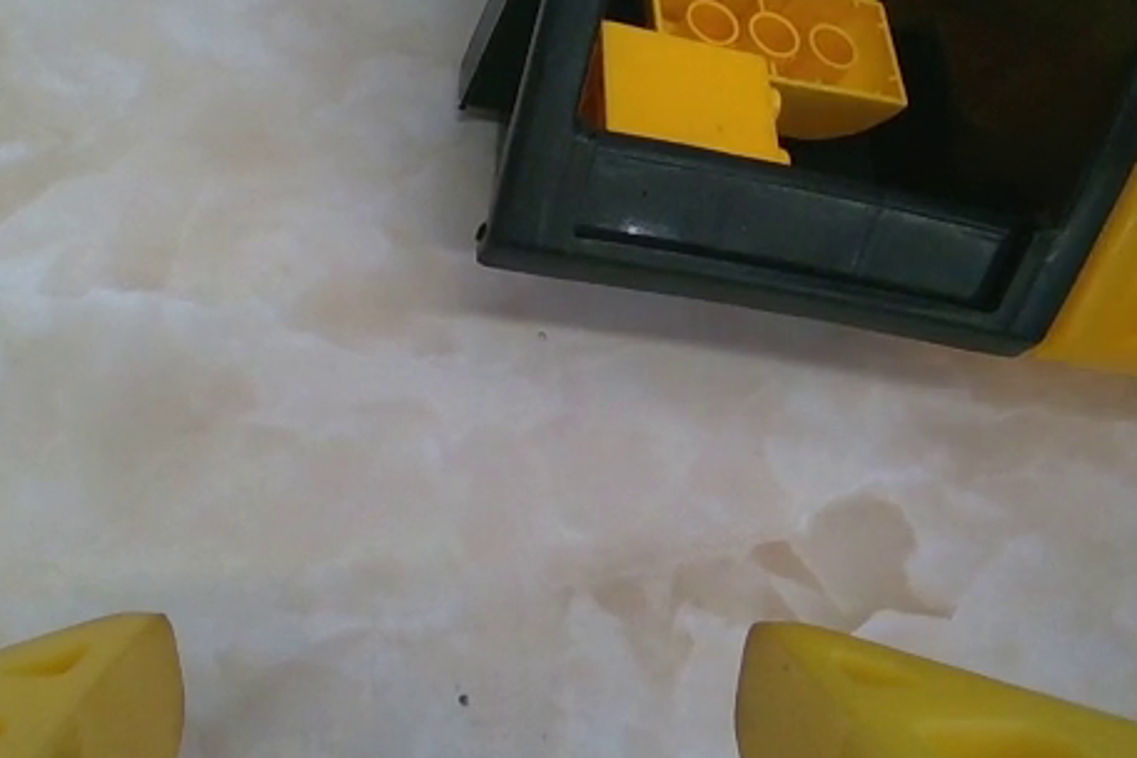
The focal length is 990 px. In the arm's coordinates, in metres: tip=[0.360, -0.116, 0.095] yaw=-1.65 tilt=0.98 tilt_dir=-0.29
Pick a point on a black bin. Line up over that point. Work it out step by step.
Black bin: pixel (794, 238)
Where the gripper would land: (312, 738)
Error right in the picture ≈ 0.079 m
Error up in the picture ≈ 0.088 m
Picture right, in the arm's axes = (cos(yaw), sin(yaw)) = (cos(-1.65), sin(-1.65)) = (-0.079, -0.997)
Picture up, in the arm's axes = (-sin(yaw), cos(yaw)) = (0.997, -0.079)
Move = error right · picture right + error up · picture up = 0.079 · (-0.079, -0.997) + 0.088 · (0.997, -0.079) = (0.081, -0.086) m
Target = tip + move = (0.360, -0.116) + (0.081, -0.086) = (0.441, -0.202) m
Distance to move = √(0.081² + (-0.086)²) = 0.118 m
Already lined up (within 0.02 m)? 0.118 ≥ 0.02, so no
